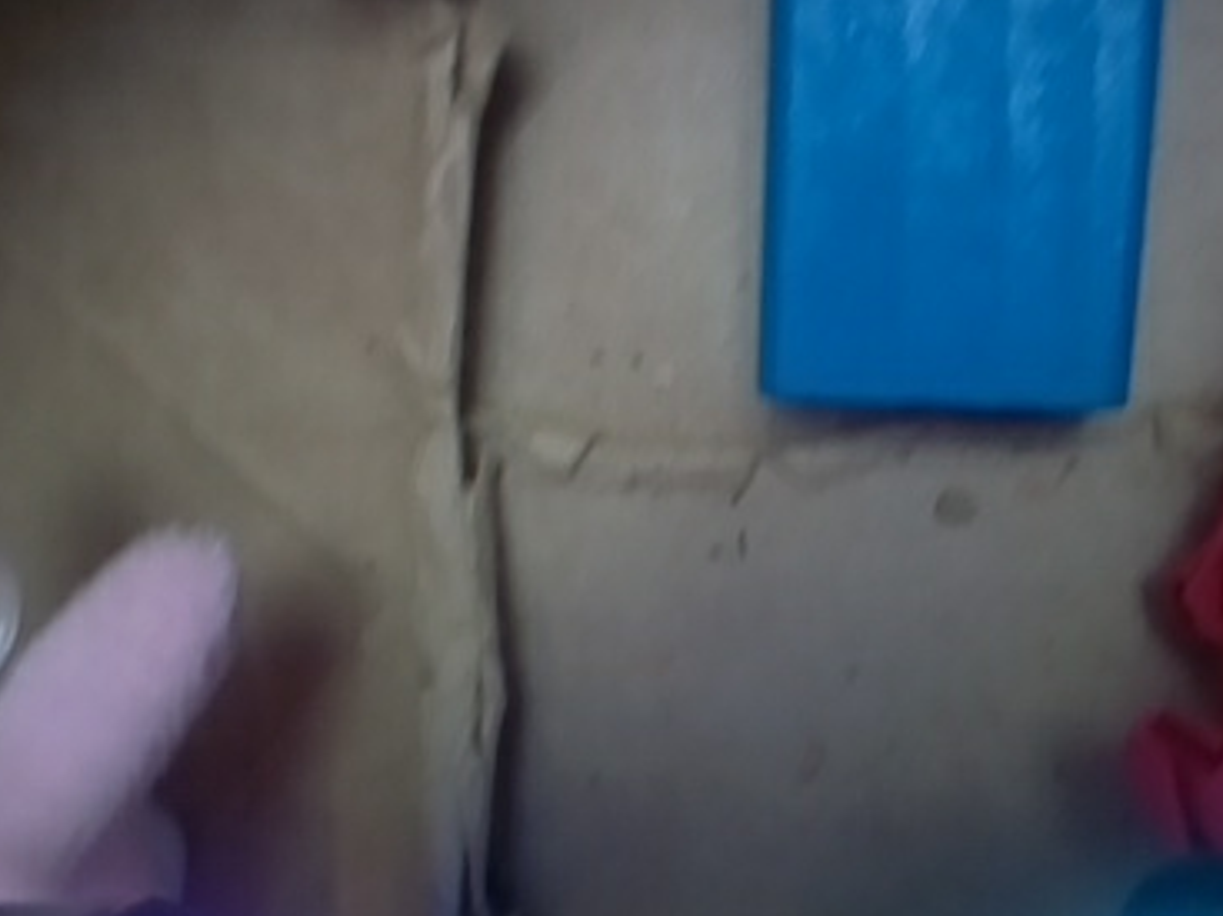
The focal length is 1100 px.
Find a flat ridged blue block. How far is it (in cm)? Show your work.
Location: (971, 88)
Opposite edges: (771, 84), (1154, 98)
Size in pixels = sqrt((1154 - 771)^2 + (98 - 84)^2) = 383 px
True size: about 3.0 cm
Depth = focal length * true size / size in pixels = 1100 * 3.0 / 383 = 8.6 cm
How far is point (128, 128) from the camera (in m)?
0.12
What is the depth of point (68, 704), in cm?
8.8
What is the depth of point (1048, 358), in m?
0.09
